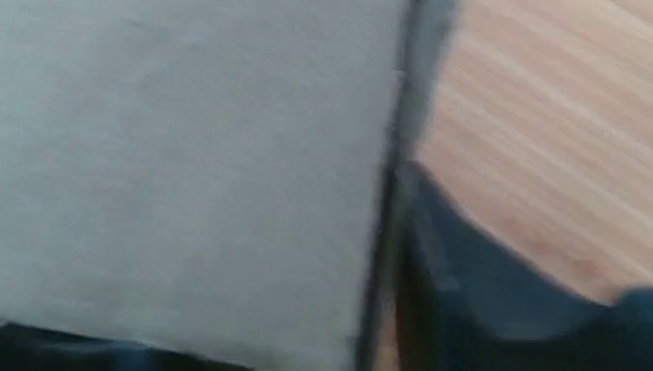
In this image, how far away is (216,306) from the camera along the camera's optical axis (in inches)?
3.34

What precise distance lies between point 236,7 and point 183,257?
38 mm

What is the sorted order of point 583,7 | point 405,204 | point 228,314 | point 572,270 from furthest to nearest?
point 583,7, point 572,270, point 405,204, point 228,314

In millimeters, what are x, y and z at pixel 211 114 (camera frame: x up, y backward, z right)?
(10, -101, -16)

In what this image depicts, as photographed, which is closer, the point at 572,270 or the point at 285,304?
the point at 285,304

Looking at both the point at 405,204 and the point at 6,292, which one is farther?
the point at 405,204

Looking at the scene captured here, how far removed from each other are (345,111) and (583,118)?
0.18 meters

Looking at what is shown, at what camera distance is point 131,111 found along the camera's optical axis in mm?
102

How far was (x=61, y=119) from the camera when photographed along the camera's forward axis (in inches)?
4.00

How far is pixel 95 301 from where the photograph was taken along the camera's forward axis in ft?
0.30

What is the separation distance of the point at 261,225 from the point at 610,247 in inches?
7.30

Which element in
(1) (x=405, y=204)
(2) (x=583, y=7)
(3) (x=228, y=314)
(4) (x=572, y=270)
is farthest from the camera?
(2) (x=583, y=7)

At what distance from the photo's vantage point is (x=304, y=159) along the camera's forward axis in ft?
0.32

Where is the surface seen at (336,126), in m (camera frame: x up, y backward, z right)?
(0.008, -0.101, 0.001)

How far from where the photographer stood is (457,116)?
0.26 metres

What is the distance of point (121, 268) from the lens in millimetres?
92

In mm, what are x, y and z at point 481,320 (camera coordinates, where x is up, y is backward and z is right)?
(-13, -74, 15)

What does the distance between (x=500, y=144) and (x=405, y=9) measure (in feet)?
0.52

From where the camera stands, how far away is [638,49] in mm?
268

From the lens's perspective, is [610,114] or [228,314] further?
[610,114]

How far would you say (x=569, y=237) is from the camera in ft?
0.82

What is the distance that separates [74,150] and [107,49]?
0.02 m

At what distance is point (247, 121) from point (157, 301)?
28mm
